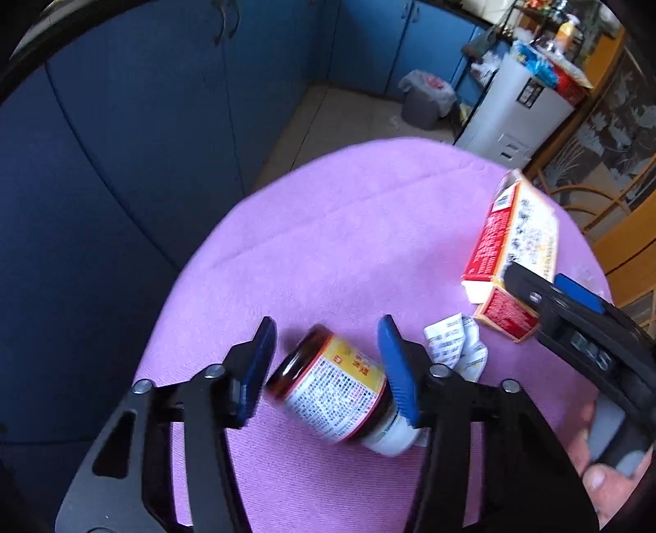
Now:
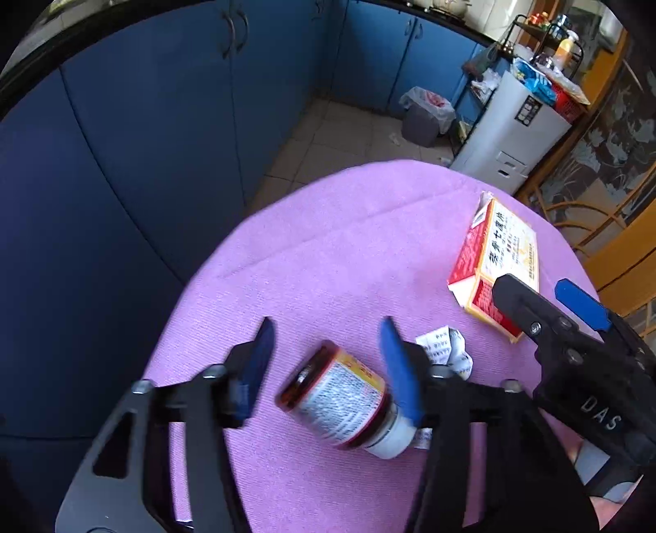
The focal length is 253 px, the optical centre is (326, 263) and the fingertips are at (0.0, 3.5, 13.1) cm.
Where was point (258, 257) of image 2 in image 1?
[253, 242]
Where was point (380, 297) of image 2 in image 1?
[385, 283]
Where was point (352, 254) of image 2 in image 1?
[354, 237]
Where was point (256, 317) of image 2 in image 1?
[251, 306]
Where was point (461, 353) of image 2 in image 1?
[475, 343]
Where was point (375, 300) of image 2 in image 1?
[380, 287]
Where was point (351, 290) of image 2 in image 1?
[353, 275]
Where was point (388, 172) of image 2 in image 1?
[389, 151]
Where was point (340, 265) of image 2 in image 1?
[341, 249]
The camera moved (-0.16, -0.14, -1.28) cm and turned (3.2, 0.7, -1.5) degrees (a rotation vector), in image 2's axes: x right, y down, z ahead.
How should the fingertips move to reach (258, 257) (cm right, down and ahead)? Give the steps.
In image 1: (253, 242)
Lens distortion: small
With the camera's turn undone = (253, 242) rotated by (-3.2, -0.7, 1.5) degrees = (250, 254)
Shift in x = 250 - 258 = -8 px, too small to triangulate
Depth by eye ≈ 17.2 cm
Right of the camera ≈ -4.8 cm
Down from the camera ≈ -0.5 cm
Offset = (right, down, depth) - fingertips = (-4.8, -0.5, 17.2) - (0.0, 3.5, 13.1) = (-4.8, -4.0, 4.1) cm
If I closed now, would that point be between the fingertips? no
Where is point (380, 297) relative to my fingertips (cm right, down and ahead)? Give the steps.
In image 1: (385, 283)
Lens distortion: small
With the camera's turn undone = (385, 283) rotated by (-3.2, -0.7, 1.5) degrees = (381, 299)
Shift in y = 299 - 297 = 2 px, too small to triangulate
Depth by eye ≈ 16.9 cm
Right of the camera = (x - centre x) × depth / focal length = (380 - 326) × 16.9 / 253 = 3.6 cm
Down from the camera = (y - centre y) × depth / focal length = (297 - 263) × 16.9 / 253 = 2.3 cm
Offset = (right, down, depth) - fingertips = (3.6, 2.3, 16.9) - (0.0, 3.5, 13.1) = (3.6, -1.2, 3.8) cm
If I closed now, would that point be between the fingertips? no
